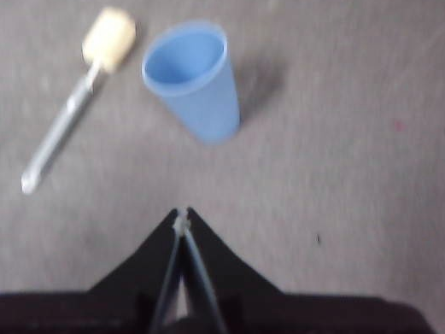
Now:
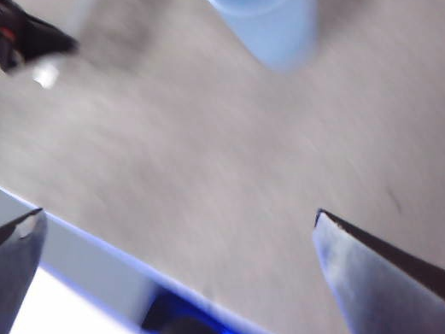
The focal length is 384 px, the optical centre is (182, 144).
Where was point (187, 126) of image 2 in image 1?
[132, 195]
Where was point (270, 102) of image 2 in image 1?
[205, 169]
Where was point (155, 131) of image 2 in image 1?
[100, 201]
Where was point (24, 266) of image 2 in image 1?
on the gripper
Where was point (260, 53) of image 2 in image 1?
[194, 127]
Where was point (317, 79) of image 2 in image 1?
[242, 148]
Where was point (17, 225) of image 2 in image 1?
on the gripper
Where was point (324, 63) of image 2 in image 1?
[248, 136]
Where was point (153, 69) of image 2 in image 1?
[99, 147]
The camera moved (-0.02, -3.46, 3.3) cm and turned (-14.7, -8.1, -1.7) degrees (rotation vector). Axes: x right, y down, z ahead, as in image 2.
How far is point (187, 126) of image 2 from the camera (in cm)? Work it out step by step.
In image 1: (132, 195)
Lens distortion: small
Corrected for the turn = (132, 195) rotated by (14.7, 8.1, 1.7) degrees = (187, 95)
Shift in y = 95 - 126 = -31 px
Pixels from centre = 95 - 144 = -49 px
Depth = (focal length × move down - pixels from centre × move ahead) / shift = (384 × (-3.46) - (-49) × 3.3) / (-31) = (-1328.64 - (-161.7)) / (-31) = -1166.94 / (-31) = 37.6 cm
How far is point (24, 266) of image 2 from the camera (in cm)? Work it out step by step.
In image 1: it moves with the camera, so can't triangulate
Depth by eye ≈ 10.3 cm
